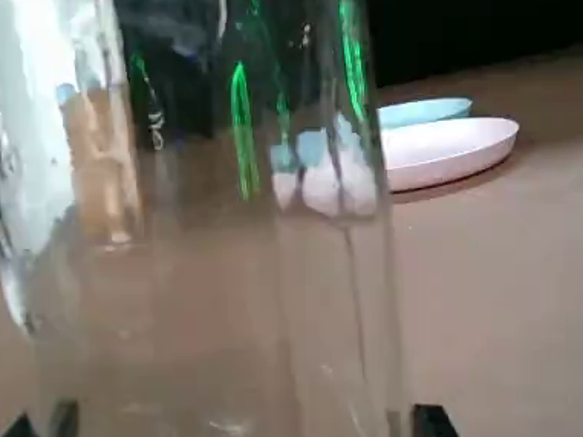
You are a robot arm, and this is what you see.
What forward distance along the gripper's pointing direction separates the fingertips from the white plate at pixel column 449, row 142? About 40.5 cm
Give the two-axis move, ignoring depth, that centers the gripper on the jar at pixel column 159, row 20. Left 1.0 cm; up 9.1 cm
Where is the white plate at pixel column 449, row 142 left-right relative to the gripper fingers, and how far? Right 16.3 cm
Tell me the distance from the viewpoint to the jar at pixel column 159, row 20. About 10.1 cm
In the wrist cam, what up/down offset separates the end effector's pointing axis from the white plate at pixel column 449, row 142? Up 7.2 cm
